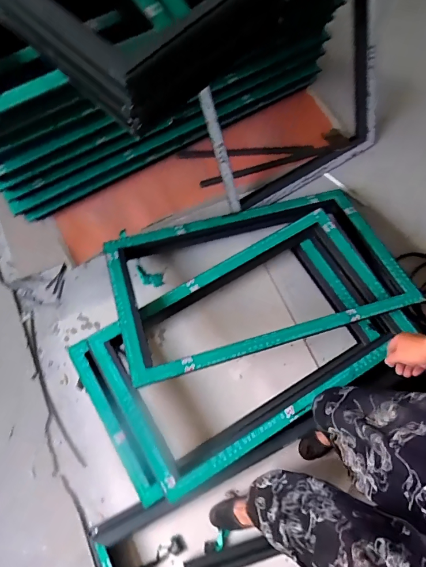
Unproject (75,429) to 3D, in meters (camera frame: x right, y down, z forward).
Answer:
(-0.475, 0.506, 1.246)

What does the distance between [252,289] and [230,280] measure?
11.2 cm

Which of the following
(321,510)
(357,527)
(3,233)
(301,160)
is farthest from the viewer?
(301,160)

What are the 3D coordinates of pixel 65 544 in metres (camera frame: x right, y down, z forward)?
(-0.478, 0.848, 1.152)

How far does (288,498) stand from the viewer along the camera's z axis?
36.82 inches

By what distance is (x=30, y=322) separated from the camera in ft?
4.580

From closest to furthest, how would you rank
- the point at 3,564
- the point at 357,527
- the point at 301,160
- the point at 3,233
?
the point at 357,527 → the point at 3,564 → the point at 3,233 → the point at 301,160

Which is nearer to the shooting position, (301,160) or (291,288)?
(291,288)

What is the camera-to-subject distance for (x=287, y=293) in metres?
1.486

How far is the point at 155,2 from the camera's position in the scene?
0.906 meters

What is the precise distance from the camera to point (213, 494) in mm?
1182

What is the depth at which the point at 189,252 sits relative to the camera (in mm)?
1524

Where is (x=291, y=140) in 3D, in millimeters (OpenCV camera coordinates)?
(369, -672, 1757)

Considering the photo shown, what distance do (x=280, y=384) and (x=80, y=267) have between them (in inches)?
35.82

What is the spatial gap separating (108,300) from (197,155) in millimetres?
725

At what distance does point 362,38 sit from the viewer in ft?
5.067

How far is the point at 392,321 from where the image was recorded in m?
1.335

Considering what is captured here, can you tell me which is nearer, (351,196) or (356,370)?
(356,370)

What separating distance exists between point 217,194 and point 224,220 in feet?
0.440

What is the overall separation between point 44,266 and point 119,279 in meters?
0.374

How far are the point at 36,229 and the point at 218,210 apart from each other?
2.439 ft

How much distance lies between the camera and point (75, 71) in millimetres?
741

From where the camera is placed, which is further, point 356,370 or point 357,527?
point 356,370
